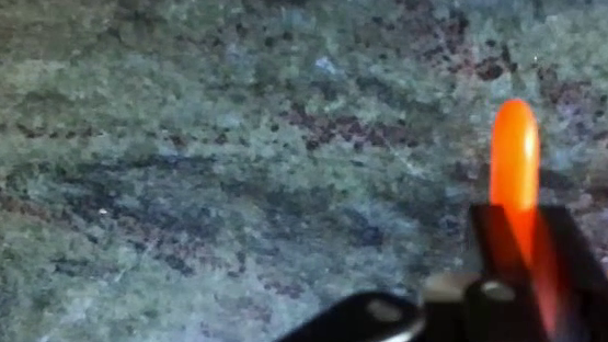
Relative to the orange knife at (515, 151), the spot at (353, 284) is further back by 15 cm.
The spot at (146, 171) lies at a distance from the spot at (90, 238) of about 4 cm.
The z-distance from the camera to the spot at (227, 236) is 32 cm.
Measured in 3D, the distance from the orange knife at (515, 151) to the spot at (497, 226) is 2 cm.
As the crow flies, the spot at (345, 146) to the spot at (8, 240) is 14 cm.
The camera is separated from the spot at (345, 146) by 30 cm.
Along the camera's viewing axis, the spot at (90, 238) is 33 cm out.
